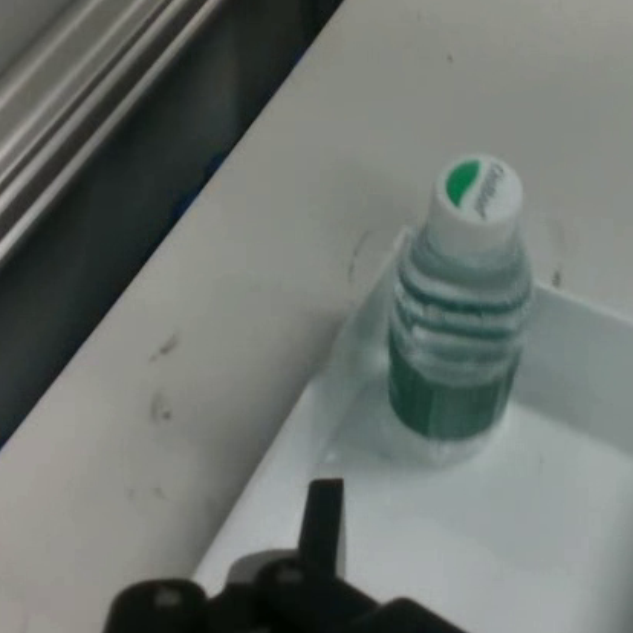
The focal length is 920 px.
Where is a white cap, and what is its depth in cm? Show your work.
Location: (476, 202)
Edge pixels: (474, 155), (474, 254)
Apparent size = 254 - 155 = 99 px
Real size ≈ 3.8 cm
Depth = focal length · real size / apparent size = 920 · 3.8 / 99 = 35.3 cm
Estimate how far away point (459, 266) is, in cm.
36.1
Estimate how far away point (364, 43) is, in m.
0.612
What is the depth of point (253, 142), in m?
0.569
